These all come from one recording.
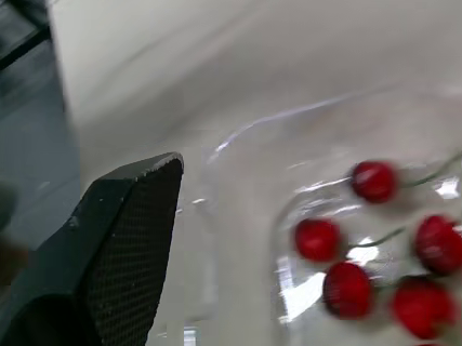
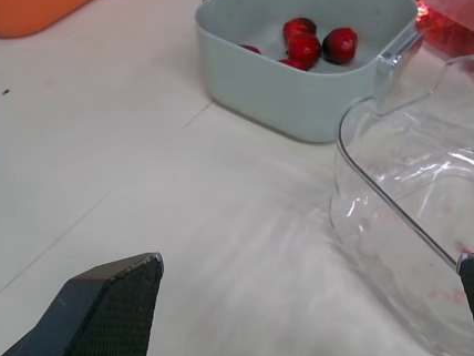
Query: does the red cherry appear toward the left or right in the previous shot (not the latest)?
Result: Right
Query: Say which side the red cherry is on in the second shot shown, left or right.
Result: Right
